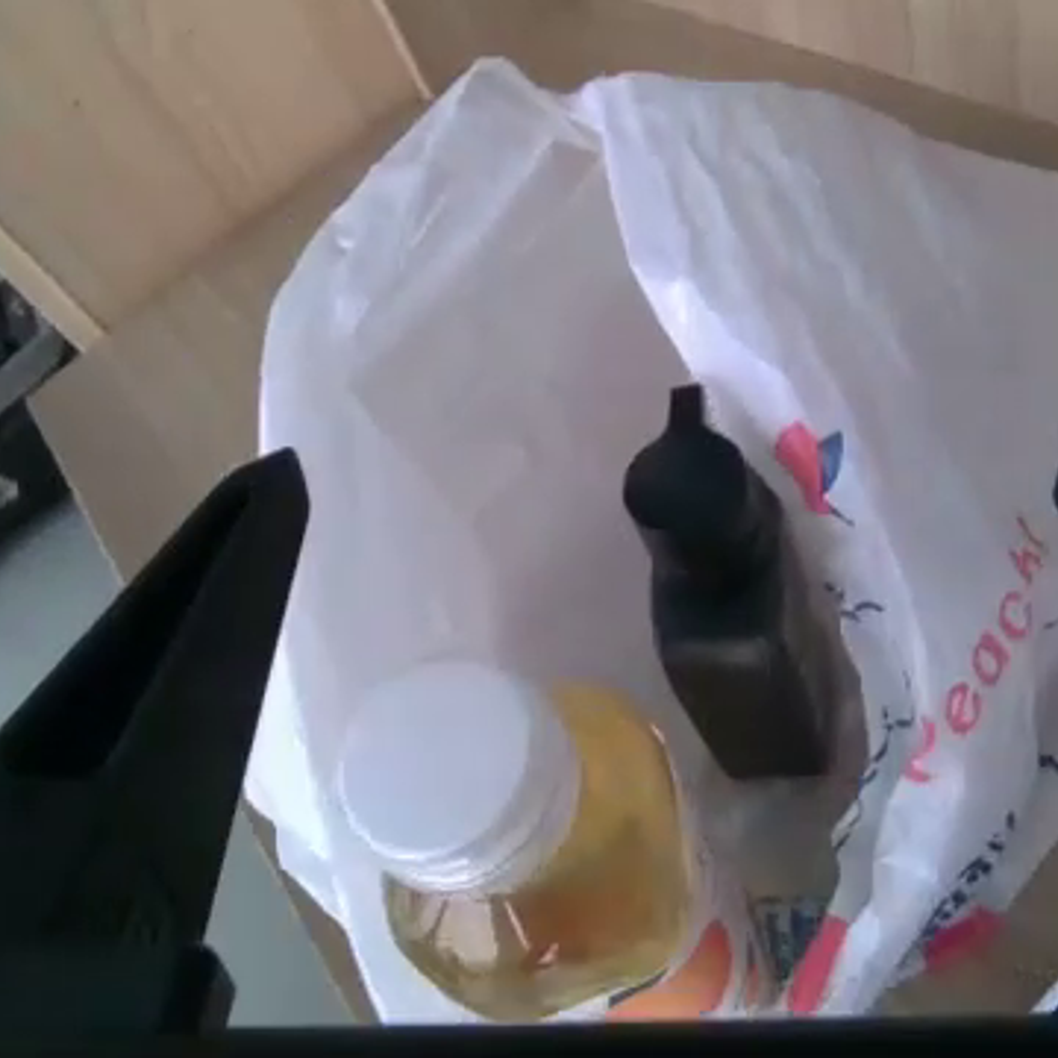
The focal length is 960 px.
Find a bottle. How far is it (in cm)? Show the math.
Position in the image: (745, 656)
Edge pixels: (654, 613), (799, 563)
Span in pixels = √((799 - 654)² + (613 - 563)²) = 153 px
Actual span ≈ 3.9 cm
Distance from the camera = focal length × actual span / span in pixels = 960 × 3.9 / 153 = 24.5 cm
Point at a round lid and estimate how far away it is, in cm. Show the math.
Position in the image: (459, 759)
Edge pixels: (336, 775), (577, 775)
Span in pixels = 577 - 336 = 241 px
Actual span ≈ 4.1 cm
Distance from the camera = focal length × actual span / span in pixels = 960 × 4.1 / 241 = 16.3 cm
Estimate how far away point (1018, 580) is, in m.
0.22
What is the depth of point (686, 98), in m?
0.29
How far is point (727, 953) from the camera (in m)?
0.22
